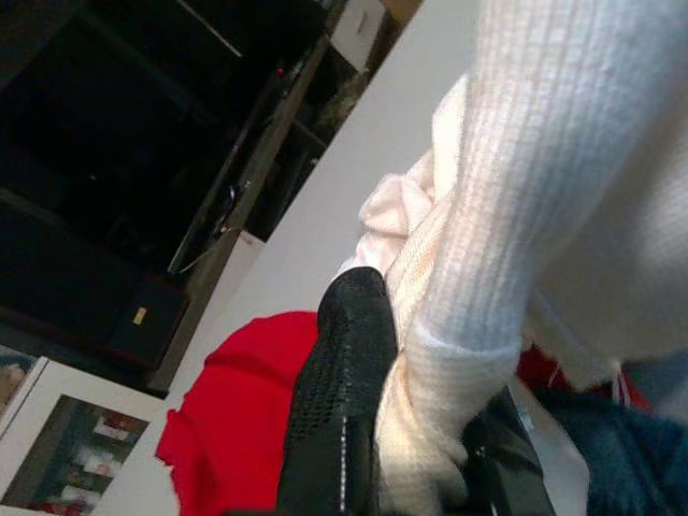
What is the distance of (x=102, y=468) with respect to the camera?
1.063 m

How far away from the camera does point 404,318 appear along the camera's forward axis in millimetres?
70

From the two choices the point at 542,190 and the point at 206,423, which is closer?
the point at 542,190

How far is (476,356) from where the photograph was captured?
0.053m

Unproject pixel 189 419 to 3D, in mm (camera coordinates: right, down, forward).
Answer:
(-186, 190, 518)

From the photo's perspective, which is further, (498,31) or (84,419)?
(84,419)

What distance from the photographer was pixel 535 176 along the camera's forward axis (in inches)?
2.04

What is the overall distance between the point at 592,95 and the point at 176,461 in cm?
55.4

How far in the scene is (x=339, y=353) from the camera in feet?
0.207

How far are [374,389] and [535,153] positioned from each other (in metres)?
0.036

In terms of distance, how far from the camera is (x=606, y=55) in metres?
0.047

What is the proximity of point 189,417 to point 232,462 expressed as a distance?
0.117 metres

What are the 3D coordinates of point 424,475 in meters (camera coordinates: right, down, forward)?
(0.010, 0.027, 0.055)

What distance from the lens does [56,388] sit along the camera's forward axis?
100.5cm

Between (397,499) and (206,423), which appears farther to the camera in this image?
(206,423)

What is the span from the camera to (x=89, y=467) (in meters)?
1.054
